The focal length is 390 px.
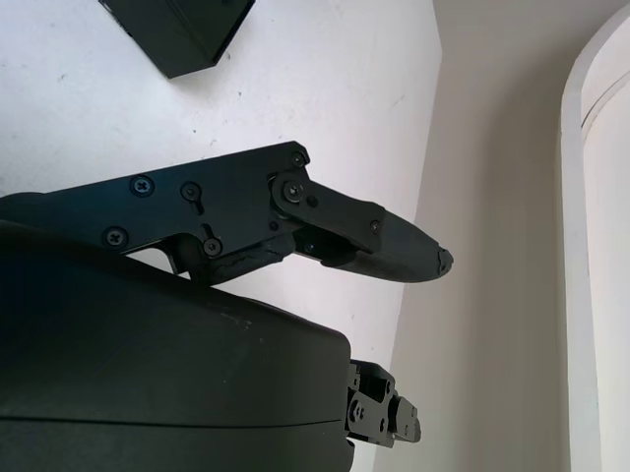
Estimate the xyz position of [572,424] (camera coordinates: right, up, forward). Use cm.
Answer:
(26.1, -19.7, 40.2)

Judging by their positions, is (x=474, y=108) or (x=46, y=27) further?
(x=474, y=108)

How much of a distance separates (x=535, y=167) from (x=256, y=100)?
0.527m

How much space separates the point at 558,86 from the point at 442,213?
0.315 m

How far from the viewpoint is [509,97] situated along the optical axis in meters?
0.715

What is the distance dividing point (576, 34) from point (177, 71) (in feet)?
2.625

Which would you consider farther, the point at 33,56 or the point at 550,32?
the point at 550,32

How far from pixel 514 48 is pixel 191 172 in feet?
2.855

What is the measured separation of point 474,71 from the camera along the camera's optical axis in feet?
2.538

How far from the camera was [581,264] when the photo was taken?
472mm

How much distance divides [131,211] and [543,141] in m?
0.728

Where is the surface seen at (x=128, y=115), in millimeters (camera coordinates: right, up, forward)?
(-105, 65, 206)

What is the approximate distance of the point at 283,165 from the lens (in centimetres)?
9.1

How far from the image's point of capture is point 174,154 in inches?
9.19

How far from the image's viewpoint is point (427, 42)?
2.435 feet

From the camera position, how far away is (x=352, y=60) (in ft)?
1.480

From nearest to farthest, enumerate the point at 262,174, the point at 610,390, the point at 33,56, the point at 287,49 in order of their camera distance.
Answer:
the point at 262,174 < the point at 33,56 < the point at 287,49 < the point at 610,390

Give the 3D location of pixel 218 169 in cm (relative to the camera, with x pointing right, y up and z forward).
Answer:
(-2.2, 1.4, 8.2)

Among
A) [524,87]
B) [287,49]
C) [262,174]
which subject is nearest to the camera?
[262,174]

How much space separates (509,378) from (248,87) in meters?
0.492

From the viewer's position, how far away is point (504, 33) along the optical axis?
0.784 m

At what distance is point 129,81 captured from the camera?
8.13 inches

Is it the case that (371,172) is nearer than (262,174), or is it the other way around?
(262,174)
